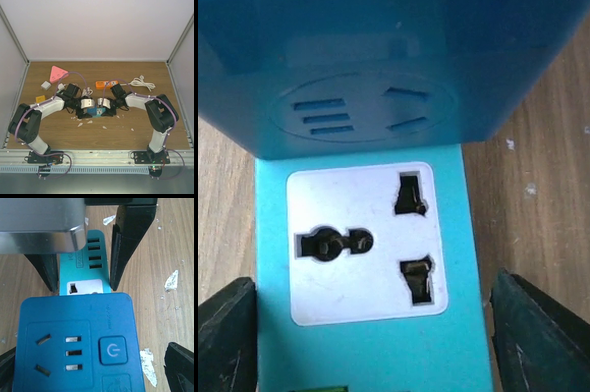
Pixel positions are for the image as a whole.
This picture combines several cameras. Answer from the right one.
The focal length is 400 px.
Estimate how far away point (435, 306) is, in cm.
8.4
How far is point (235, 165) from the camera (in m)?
0.123
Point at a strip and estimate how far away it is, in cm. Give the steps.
Position in the image: (365, 364)
Opposite edges: (257, 290), (477, 274)
Size in pixels = √((477 − 257)² + (290 − 274)²) = 221 px
Real size ≈ 4.7 cm
Depth = focal length × real size / size in pixels = 400 × 4.7 / 221 = 8.5 cm
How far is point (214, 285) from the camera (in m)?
0.115
